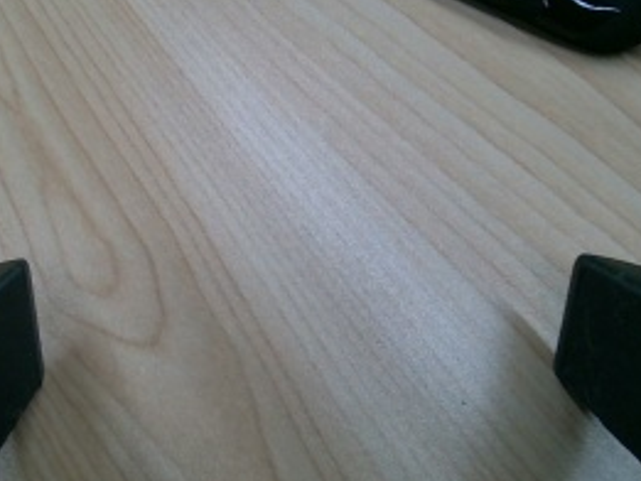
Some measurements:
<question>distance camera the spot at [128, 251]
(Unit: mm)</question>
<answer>102</answer>
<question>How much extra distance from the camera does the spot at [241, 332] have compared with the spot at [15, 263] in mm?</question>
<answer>26</answer>
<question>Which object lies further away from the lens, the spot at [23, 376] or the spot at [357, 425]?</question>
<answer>spot at [357, 425]</answer>
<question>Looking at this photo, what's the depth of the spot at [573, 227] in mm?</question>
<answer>117</answer>
